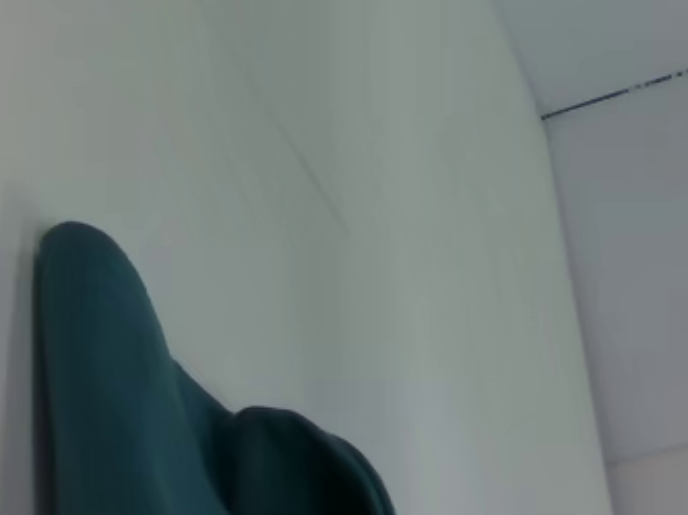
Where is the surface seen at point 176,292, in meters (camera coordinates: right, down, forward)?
(-0.047, 0.010, 0.351)

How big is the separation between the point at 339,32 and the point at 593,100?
0.702 metres

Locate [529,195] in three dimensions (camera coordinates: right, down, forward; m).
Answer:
(0.155, -0.052, 1.069)

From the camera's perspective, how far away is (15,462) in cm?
25.4

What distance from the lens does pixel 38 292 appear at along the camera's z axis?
279mm

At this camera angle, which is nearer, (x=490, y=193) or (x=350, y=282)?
(x=350, y=282)

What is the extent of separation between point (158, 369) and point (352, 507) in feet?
0.227

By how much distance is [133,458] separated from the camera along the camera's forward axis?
0.852ft

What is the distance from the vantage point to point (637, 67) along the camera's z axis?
1231 mm

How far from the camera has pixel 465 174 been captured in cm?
82.3

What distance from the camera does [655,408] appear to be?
107.7 cm

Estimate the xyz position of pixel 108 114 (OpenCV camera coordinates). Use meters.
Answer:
(-0.064, -0.039, 0.339)

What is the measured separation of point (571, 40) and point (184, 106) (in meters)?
0.864

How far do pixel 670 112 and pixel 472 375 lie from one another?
2.039ft

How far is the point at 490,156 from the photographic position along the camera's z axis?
928mm

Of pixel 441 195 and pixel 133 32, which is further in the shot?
pixel 441 195

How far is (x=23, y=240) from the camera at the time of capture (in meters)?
0.279

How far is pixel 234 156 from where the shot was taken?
42.4cm

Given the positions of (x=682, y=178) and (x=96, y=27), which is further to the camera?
(x=682, y=178)

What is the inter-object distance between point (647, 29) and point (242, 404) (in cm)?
91.4

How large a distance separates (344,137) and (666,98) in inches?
29.21

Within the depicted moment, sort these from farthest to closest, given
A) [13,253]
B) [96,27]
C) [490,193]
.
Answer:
[490,193], [96,27], [13,253]

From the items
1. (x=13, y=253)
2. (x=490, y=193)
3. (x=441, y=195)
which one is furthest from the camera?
(x=490, y=193)
